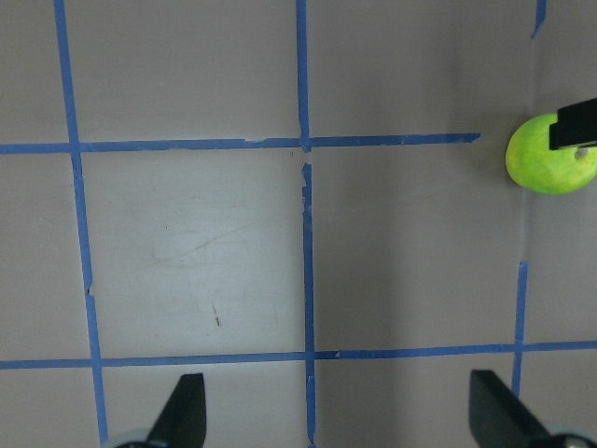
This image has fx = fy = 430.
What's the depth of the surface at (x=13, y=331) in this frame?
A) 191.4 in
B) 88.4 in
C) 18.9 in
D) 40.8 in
C
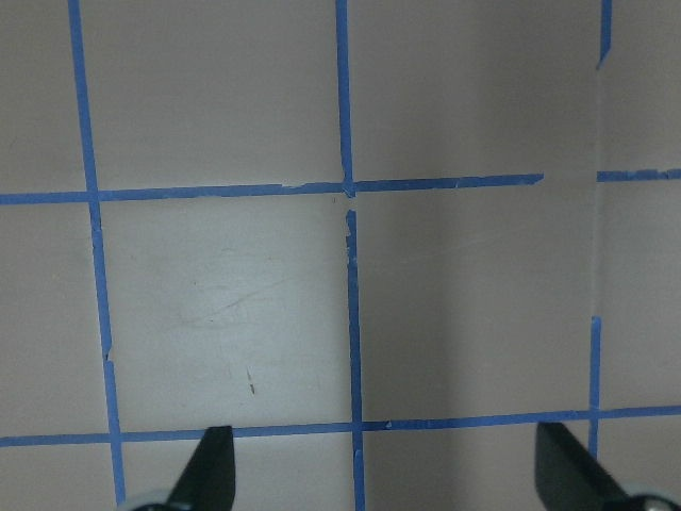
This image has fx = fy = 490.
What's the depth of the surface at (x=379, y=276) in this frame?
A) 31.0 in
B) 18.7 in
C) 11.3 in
B
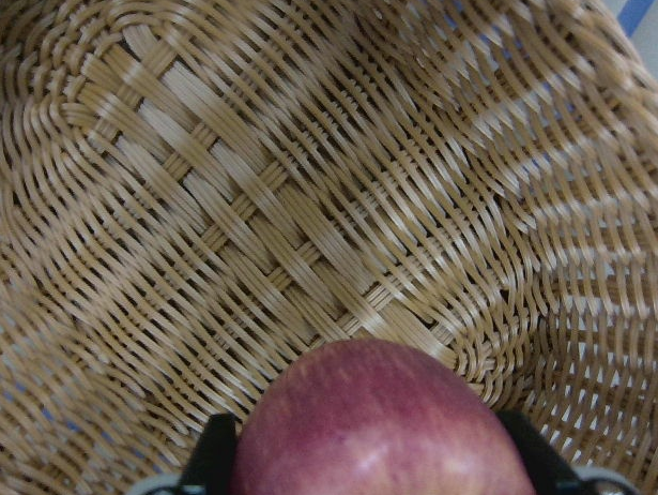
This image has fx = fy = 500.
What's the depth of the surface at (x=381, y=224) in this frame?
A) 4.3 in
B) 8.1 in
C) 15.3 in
B
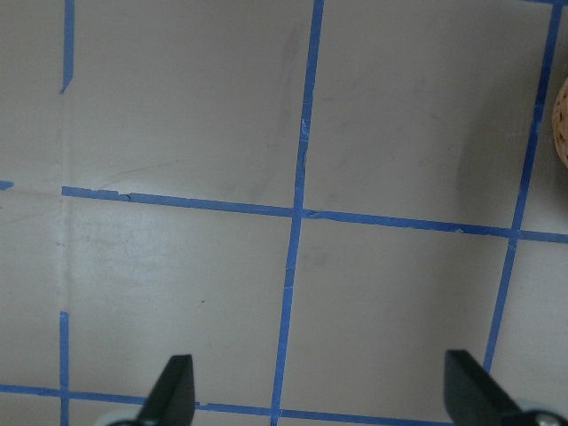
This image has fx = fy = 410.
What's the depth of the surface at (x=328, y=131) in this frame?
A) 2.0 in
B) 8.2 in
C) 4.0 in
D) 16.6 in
D
